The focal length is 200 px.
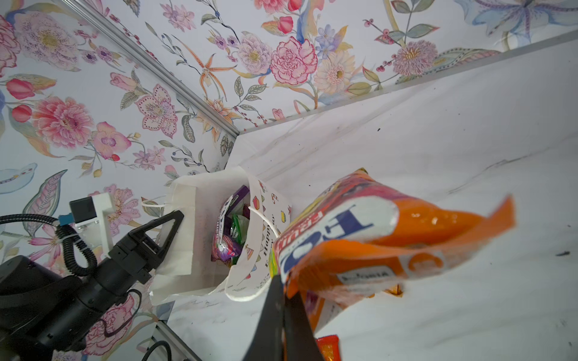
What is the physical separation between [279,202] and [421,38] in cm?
47.5

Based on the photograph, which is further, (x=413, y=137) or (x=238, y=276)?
(x=413, y=137)

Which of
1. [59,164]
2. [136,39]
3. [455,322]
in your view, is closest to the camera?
[455,322]

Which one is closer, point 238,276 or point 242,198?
point 238,276

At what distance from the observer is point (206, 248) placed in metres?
0.407

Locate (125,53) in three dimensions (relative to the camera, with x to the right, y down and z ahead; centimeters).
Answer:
(-52.0, -36.8, 67.2)

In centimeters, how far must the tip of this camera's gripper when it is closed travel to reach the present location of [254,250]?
22.1

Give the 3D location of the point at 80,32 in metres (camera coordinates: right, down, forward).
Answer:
(-0.591, -0.382, 0.591)

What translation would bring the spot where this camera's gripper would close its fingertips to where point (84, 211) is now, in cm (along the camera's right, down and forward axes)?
(-28.2, 0.4, 19.5)

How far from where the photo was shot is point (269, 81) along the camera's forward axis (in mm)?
675

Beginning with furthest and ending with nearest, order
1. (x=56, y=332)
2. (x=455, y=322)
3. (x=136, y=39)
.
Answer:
(x=136, y=39)
(x=455, y=322)
(x=56, y=332)

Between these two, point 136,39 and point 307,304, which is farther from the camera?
point 136,39

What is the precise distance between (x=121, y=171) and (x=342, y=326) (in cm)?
73.3

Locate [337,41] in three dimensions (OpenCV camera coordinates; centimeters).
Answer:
(14.2, -30.9, 51.2)

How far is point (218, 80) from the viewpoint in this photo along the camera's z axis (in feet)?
2.393

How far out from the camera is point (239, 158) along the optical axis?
842mm

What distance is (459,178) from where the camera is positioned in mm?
360

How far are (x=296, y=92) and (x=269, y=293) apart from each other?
67.3 centimetres

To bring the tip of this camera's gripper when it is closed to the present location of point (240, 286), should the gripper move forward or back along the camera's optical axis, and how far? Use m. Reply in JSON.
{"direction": "forward", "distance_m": 0.192}

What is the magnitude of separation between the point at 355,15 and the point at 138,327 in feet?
3.415

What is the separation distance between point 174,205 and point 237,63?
474 mm

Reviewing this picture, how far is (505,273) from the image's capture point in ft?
0.922

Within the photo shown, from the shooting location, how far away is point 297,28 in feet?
1.677

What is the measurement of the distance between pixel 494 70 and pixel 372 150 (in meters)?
0.262

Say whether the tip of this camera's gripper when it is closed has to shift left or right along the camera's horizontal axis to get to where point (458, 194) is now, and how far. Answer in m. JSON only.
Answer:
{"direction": "right", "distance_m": 0.308}

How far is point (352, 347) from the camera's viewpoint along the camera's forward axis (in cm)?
34.5

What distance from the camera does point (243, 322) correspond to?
1.613ft
